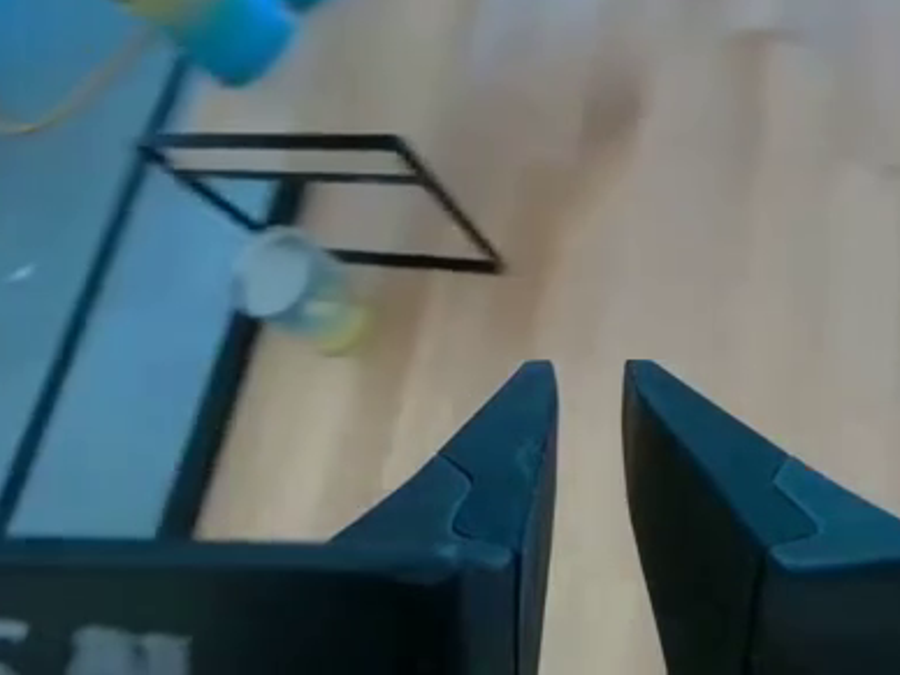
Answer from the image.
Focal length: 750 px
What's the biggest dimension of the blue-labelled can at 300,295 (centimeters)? 10.2 cm
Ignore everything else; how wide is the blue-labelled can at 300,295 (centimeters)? 6.1 cm
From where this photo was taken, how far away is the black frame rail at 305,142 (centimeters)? 44.3 cm
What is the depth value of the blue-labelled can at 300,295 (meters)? 0.507 m
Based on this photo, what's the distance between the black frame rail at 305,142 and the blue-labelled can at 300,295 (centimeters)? 11.5 cm
